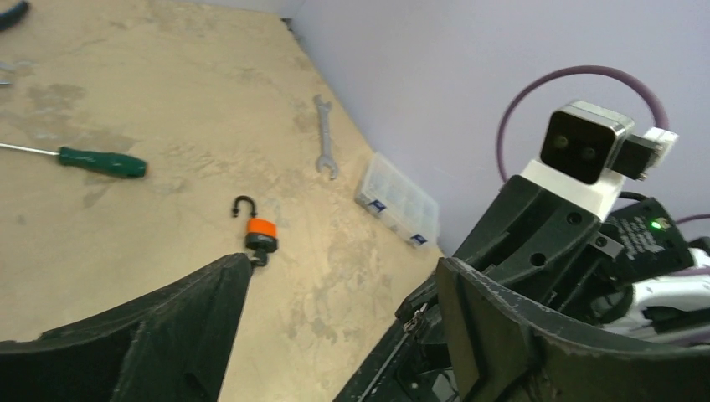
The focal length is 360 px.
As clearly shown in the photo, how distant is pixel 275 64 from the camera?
0.762 meters

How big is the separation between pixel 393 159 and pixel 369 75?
0.206m

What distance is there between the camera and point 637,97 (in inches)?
23.46

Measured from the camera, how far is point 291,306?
0.509 metres

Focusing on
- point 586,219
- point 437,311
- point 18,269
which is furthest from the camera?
point 18,269

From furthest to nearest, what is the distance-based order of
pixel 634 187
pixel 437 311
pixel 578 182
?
pixel 634 187, pixel 578 182, pixel 437 311

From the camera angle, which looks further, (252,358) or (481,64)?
(481,64)

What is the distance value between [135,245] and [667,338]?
2.147 ft

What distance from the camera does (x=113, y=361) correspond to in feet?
0.220

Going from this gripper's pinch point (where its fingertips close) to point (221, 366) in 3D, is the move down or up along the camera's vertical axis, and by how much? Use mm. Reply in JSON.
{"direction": "down", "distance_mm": 31}

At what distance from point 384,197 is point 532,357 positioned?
65.2cm

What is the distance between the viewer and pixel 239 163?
1.868 ft

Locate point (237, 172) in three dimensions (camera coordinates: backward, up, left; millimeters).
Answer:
(-559, 50, 192)

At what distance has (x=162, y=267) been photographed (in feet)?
1.372

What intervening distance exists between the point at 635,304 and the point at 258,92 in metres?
0.654

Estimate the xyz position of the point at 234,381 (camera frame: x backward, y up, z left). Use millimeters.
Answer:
(-411, -204, 146)

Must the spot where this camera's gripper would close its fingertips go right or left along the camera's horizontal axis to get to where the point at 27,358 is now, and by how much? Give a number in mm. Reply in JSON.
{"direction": "left", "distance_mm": 38}

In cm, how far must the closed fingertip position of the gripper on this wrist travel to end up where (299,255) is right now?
42.5

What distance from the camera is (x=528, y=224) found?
0.220m

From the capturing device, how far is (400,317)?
0.184 meters

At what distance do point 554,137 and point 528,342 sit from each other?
0.193 metres

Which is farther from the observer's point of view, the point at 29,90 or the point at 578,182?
the point at 29,90

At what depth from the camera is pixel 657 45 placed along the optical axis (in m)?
0.565

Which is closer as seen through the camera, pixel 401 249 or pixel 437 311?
pixel 437 311

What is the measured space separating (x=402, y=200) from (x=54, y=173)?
55.7 centimetres

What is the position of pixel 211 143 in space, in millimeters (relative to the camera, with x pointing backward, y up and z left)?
(-551, 93, 229)

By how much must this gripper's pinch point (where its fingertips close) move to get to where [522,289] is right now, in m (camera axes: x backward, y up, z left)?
(-0.053, -0.024, -0.099)
